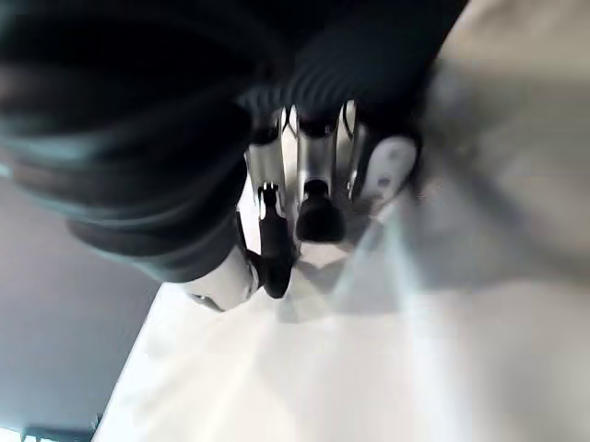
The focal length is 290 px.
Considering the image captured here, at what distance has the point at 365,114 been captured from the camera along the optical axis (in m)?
0.121

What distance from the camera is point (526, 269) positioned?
103mm

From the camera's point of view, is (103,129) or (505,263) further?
(505,263)

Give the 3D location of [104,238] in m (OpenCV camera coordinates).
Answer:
(-0.046, 0.001, 0.076)

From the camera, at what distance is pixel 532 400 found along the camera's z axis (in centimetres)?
8.9

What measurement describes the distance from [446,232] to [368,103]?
0.066m

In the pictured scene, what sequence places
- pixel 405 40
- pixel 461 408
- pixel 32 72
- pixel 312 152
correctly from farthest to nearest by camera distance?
pixel 312 152, pixel 461 408, pixel 405 40, pixel 32 72

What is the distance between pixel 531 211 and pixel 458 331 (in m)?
0.052

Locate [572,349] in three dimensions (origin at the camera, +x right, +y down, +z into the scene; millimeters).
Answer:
(88, 35, 87)

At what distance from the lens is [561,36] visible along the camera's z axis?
0.408 feet

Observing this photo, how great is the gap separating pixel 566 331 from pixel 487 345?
2.3 centimetres

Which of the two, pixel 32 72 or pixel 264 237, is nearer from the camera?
pixel 32 72

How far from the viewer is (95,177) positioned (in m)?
0.058

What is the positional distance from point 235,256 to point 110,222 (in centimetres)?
5.5

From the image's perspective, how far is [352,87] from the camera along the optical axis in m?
0.081

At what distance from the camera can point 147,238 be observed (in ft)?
0.251

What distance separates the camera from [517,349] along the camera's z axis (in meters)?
0.097
